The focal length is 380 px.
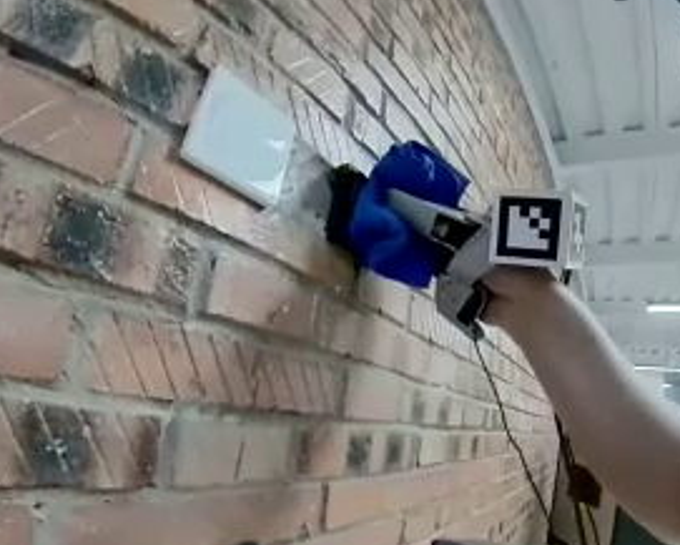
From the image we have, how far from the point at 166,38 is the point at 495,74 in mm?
1024

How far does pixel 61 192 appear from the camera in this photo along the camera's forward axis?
0.639ft

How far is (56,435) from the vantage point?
169 mm

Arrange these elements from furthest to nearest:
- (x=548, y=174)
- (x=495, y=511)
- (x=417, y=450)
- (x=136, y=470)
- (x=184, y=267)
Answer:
1. (x=548, y=174)
2. (x=495, y=511)
3. (x=417, y=450)
4. (x=184, y=267)
5. (x=136, y=470)

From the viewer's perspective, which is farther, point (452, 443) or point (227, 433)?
point (452, 443)

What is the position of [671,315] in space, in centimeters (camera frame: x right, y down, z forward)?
(342.0, 27.4, 319.8)

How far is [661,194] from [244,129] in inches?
119.88

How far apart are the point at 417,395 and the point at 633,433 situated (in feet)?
0.914

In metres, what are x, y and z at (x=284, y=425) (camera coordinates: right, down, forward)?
(-0.048, 0.130, 0.303)

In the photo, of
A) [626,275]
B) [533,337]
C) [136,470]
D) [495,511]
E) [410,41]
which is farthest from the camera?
[626,275]

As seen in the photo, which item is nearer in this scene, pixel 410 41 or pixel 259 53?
pixel 259 53

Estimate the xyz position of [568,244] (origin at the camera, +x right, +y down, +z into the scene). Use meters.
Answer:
(0.186, -0.029, 0.289)

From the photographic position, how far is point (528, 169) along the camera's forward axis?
1.224 m

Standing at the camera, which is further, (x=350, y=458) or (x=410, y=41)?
(x=410, y=41)

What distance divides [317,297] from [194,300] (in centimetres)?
12.8

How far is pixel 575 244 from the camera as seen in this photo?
0.992 ft

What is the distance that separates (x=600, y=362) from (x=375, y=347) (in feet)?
0.765

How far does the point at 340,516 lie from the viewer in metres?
0.343

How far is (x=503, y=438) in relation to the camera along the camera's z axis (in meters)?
0.828

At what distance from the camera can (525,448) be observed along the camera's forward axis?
104.2 cm

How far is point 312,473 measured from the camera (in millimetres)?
320

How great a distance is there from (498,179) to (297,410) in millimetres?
802

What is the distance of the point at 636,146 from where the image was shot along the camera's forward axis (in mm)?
1870
